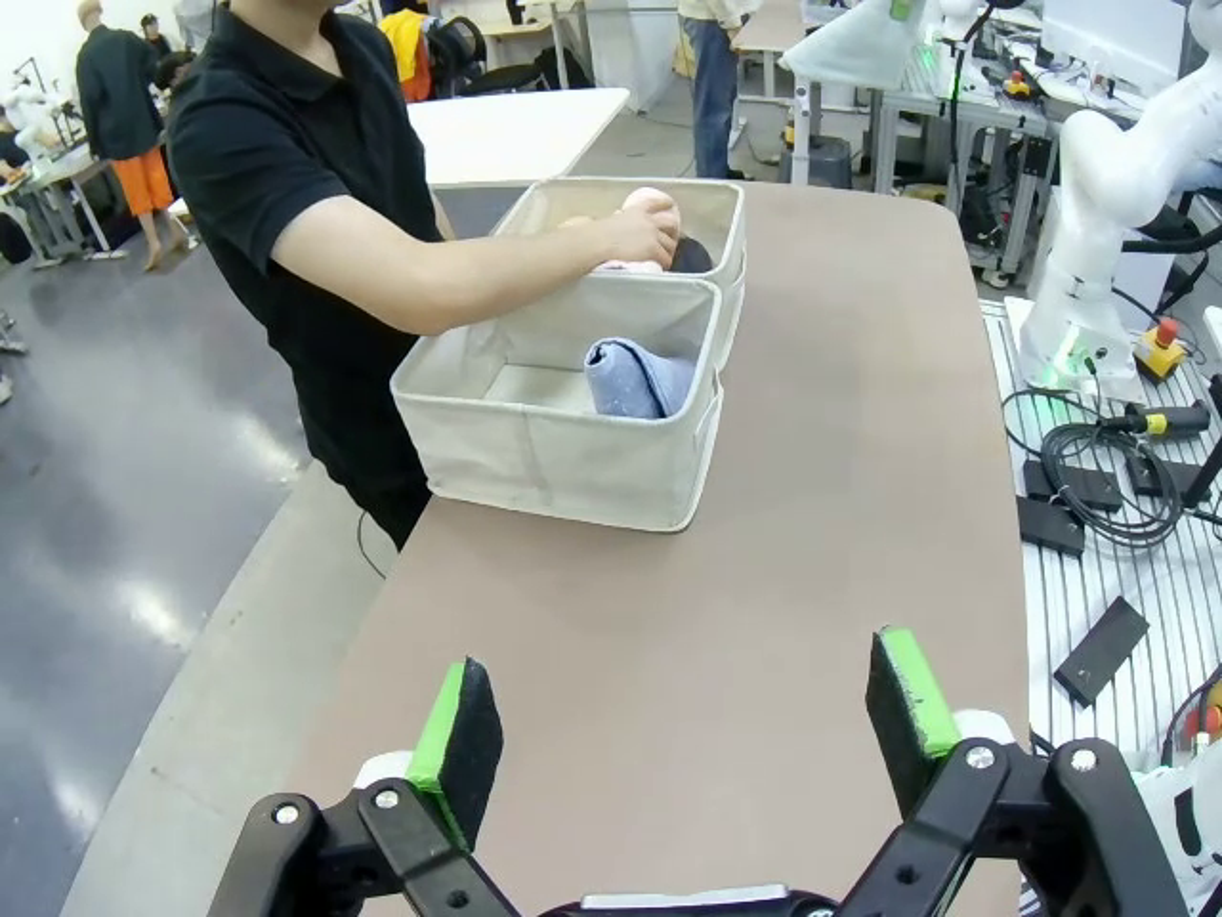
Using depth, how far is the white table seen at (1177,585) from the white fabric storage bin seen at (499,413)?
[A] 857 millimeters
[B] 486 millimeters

A

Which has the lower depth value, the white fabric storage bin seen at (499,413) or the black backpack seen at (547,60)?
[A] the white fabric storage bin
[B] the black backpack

A

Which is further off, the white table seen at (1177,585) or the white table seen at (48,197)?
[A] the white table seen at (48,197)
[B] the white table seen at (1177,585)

A

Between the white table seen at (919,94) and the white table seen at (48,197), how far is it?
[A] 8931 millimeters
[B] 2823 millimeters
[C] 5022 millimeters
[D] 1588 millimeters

C

